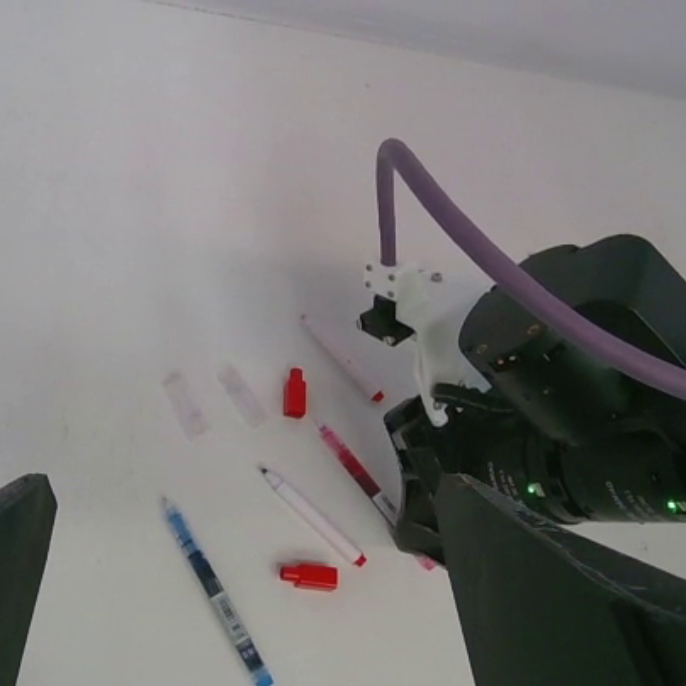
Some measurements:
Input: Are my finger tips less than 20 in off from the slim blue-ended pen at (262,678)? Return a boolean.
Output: True
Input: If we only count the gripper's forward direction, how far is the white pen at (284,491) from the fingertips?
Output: 147 mm
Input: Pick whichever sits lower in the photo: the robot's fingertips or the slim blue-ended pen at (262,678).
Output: The slim blue-ended pen at (262,678)
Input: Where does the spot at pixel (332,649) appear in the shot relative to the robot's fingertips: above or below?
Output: Below
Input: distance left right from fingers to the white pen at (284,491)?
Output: Right by 25 mm
